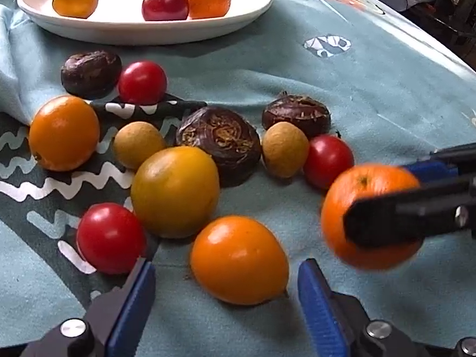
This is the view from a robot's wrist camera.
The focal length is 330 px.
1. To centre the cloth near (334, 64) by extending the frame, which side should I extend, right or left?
Right.
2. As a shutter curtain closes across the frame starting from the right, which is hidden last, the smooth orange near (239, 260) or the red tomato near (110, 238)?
The red tomato.
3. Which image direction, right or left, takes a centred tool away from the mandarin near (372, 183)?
Left.
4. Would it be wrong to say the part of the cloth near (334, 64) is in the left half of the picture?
Yes.
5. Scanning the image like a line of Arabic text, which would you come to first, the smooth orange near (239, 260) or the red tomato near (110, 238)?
The smooth orange.
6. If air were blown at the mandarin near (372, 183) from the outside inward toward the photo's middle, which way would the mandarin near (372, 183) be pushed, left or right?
Left.
